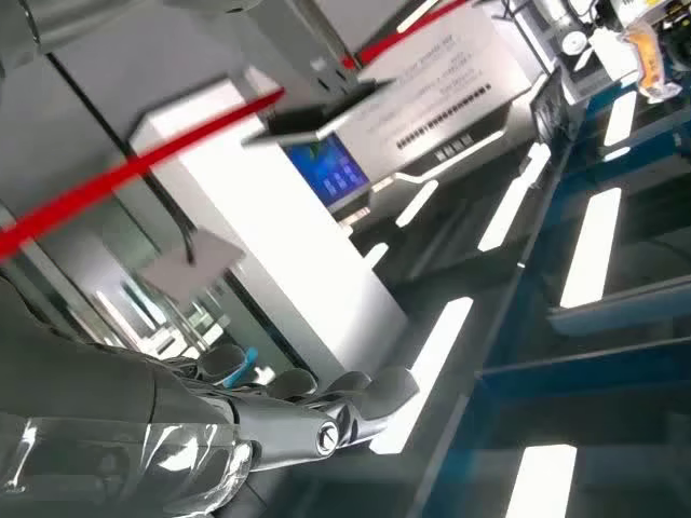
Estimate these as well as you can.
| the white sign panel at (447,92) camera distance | 636 centimeters |
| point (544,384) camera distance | 235 centimeters |
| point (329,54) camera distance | 144 centimeters |
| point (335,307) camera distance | 367 centimeters |
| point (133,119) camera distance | 333 centimeters |
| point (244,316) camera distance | 378 centimeters |
